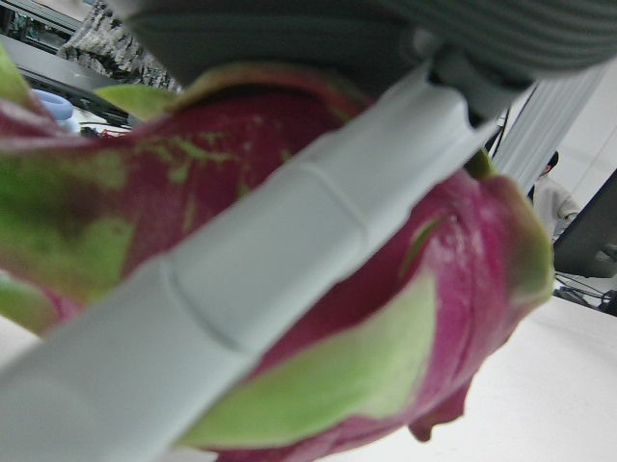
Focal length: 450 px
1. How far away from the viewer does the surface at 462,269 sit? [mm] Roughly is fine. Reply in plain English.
The camera sees the surface at 462,269 at a depth of 87 millimetres.
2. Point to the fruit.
463,269
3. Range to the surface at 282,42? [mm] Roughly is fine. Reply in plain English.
Relative to the camera, the surface at 282,42 sits at a depth of 82 millimetres.
